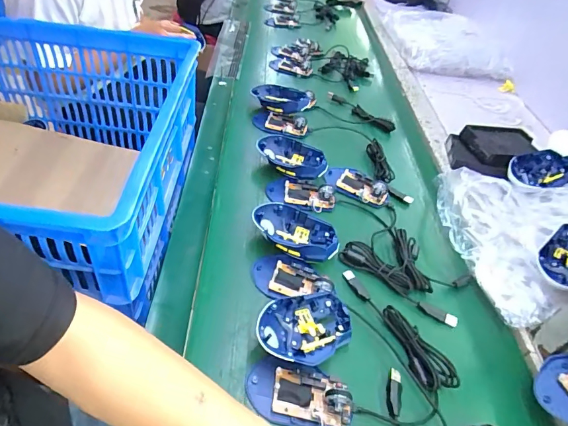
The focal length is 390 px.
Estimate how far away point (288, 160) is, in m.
0.656
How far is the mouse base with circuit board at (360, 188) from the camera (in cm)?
65.2
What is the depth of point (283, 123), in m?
0.756
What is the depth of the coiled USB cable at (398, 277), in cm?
53.1
